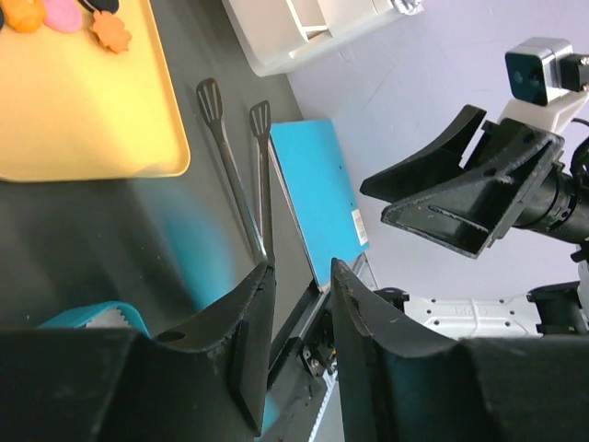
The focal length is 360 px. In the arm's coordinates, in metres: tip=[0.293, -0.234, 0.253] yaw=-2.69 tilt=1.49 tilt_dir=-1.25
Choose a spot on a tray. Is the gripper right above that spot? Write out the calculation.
Tray: pixel (90, 112)
Spot straight below the gripper: (33, 337)
Offset right in the image ≈ -0.027 m (measured in the arm's xy plane; from this camera angle, the point appears right of the landing spot)
Offset up in the image ≈ 0.202 m
Image right, in the arm's axes = (cos(yaw), sin(yaw)) = (cos(-2.69), sin(-2.69)) = (-0.900, -0.436)
Image up, in the arm's axes = (-sin(yaw), cos(yaw)) = (0.436, -0.900)
Move = offset right · image right + offset up · image up = -0.027 · (-0.900, -0.436) + 0.202 · (0.436, -0.900) = (0.112, -0.170) m
Target = tip + move = (0.293, -0.234) + (0.112, -0.170) = (0.405, -0.404) m
Length of the move = √(0.112² + (-0.170)²) = 0.204 m
Lined up (within 0.02 m)? 0.204 ≥ 0.02, so no
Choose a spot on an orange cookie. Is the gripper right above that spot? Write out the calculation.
Orange cookie: pixel (109, 27)
Spot straight below the gripper: (33, 337)
Offset right in the image ≈ -0.049 m (measured in the arm's xy plane; from this camera angle, the point appears right of the landing spot)
Offset up in the image ≈ 0.298 m
Image right, in the arm's axes = (cos(yaw), sin(yaw)) = (cos(-2.69), sin(-2.69)) = (-0.900, -0.436)
Image up, in the arm's axes = (-sin(yaw), cos(yaw)) = (0.436, -0.900)
Move = offset right · image right + offset up · image up = -0.049 · (-0.900, -0.436) + 0.298 · (0.436, -0.900) = (0.174, -0.247) m
Target = tip + move = (0.293, -0.234) + (0.174, -0.247) = (0.467, -0.481) m
Length of the move = √(0.174² + (-0.247)²) = 0.302 m
Lined up (within 0.02 m)? 0.302 ≥ 0.02, so no
